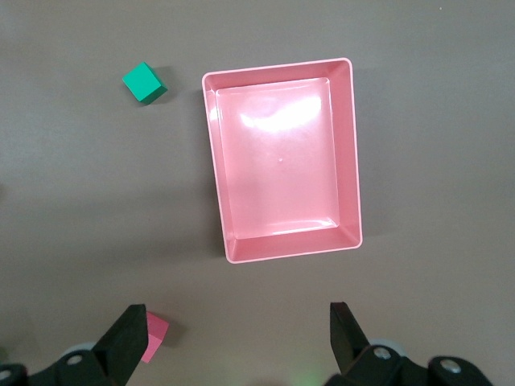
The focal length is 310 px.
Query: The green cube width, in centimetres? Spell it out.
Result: five centimetres
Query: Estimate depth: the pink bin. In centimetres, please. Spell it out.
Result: sixty centimetres
